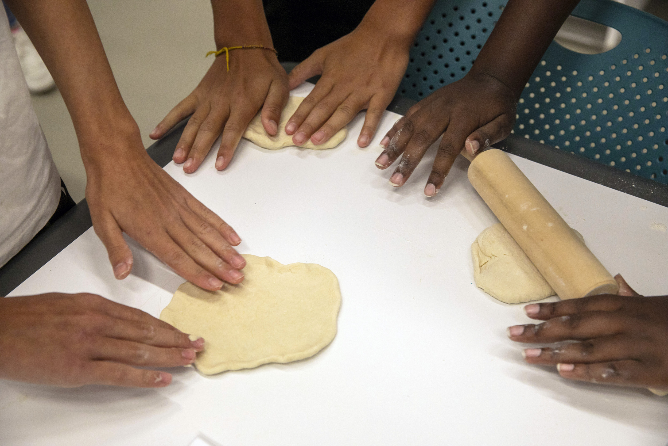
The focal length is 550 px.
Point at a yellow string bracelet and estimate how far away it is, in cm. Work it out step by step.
Location: (237, 47)
Edge pixels: (204, 56), (278, 51)
Apparent size = √((278 − 204)² + (56 − 51)²) = 74 px
True size ≈ 9.9 cm
Depth = focal length × true size / apparent size = 550 × 9.9 / 74 = 73.6 cm
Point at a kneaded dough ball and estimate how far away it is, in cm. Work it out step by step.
Location: (284, 136)
Edge pixels: (246, 128), (346, 135)
Apparent size = √((346 − 246)² + (135 − 128)²) = 100 px
True size ≈ 12.7 cm
Depth = focal length × true size / apparent size = 550 × 12.7 / 100 = 69.8 cm
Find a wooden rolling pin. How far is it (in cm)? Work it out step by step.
Location: (538, 227)
Edge pixels: (465, 152), (596, 293)
Apparent size = √((596 − 465)² + (293 − 152)²) = 192 px
True size ≈ 19.0 cm
Depth = focal length × true size / apparent size = 550 × 19.0 / 192 = 54.4 cm
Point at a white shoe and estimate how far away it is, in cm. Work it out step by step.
Location: (32, 63)
Edge pixels: (16, 29), (45, 92)
Apparent size = √((45 − 16)² + (92 − 29)²) = 69 px
True size ≈ 16.6 cm
Depth = focal length × true size / apparent size = 550 × 16.6 / 69 = 132.3 cm
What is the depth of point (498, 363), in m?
0.506
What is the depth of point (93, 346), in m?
0.447
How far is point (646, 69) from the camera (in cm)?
70.7
